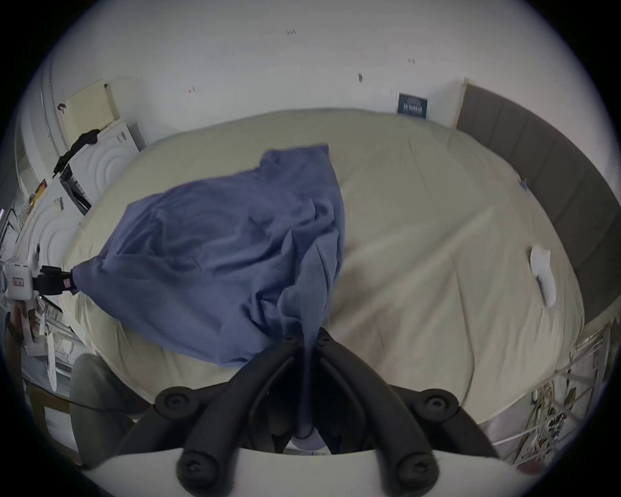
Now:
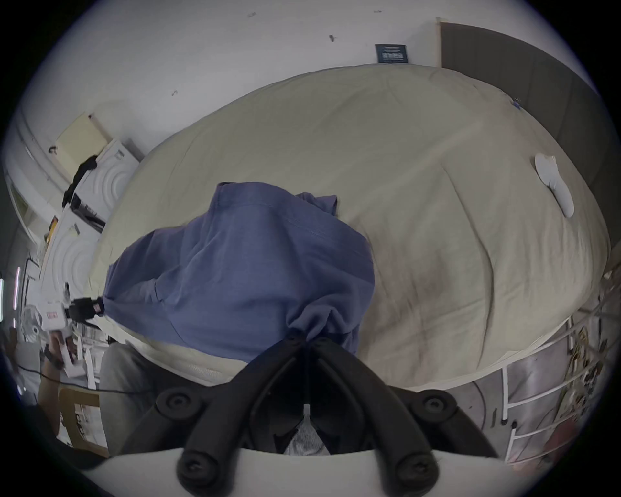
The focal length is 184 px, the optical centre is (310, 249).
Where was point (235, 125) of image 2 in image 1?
[249, 150]
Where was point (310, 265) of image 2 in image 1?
hidden
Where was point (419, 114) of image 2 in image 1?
[439, 193]
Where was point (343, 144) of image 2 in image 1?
[366, 218]
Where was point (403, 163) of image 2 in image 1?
[420, 256]
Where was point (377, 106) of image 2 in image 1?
[401, 174]
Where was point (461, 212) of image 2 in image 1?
[461, 315]
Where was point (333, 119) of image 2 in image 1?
[357, 181]
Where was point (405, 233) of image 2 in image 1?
[411, 334]
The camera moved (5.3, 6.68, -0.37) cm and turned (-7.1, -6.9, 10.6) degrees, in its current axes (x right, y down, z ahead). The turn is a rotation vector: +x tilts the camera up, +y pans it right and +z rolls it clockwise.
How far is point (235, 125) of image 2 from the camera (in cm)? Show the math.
Match in image 1: (249, 150)
Lens distortion: too large to triangulate
Depth by eye ≈ 43.6 cm
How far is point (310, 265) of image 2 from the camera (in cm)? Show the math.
Match in image 1: hidden, so can't triangulate
Depth by eye ≈ 12.5 cm
